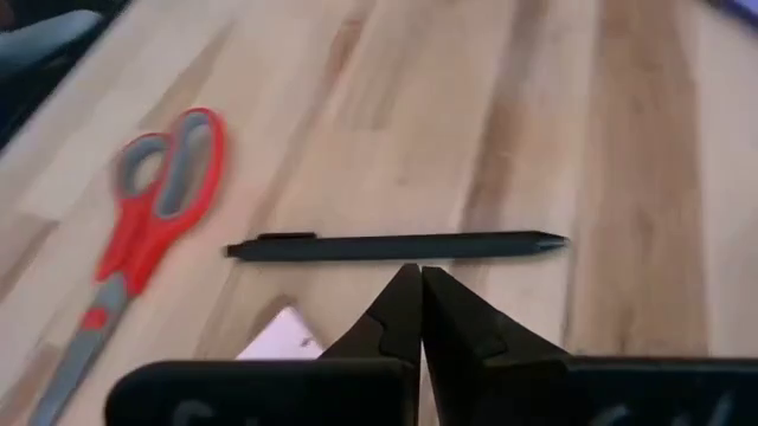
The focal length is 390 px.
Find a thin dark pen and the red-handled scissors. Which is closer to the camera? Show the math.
Thin dark pen: pixel (391, 246), depth ~ 16.0 cm
Red-handled scissors: pixel (155, 202), depth ~ 19.3 cm
Compare the depths: 16.0 < 19.3
Closer: thin dark pen
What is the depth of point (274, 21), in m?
0.266
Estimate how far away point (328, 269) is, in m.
0.167
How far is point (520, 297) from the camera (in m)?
0.144
